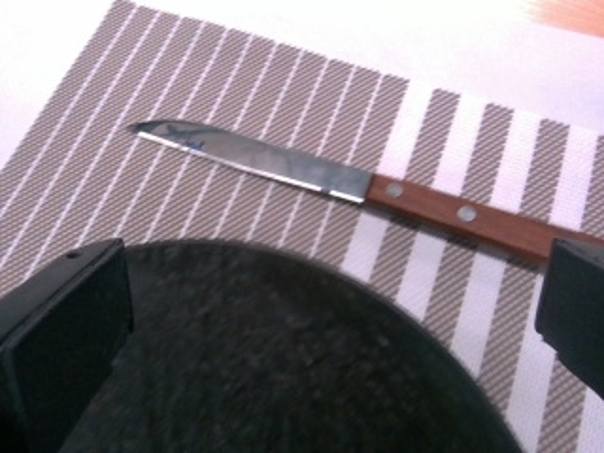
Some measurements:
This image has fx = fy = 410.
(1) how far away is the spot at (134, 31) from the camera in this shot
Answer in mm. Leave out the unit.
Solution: 195
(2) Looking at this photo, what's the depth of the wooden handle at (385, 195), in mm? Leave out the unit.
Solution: 151
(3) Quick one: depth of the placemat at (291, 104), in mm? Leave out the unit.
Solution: 177
